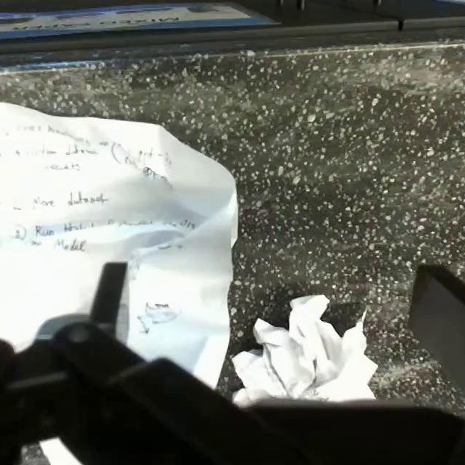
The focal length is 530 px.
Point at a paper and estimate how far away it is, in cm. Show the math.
Location: (312, 364)
Edge pixels: (242, 352), (366, 346)
Size in the image = sqrt((366 - 242)**2 + (352 - 346)**2) = 124 px
Physical size ~ 6.7 cm
Depth = focal length * physical size / size in the image = 530 * 6.7 / 124 = 28.6 cm
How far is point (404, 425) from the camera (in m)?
0.09
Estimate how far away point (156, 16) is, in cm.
48.3
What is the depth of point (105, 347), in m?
0.11
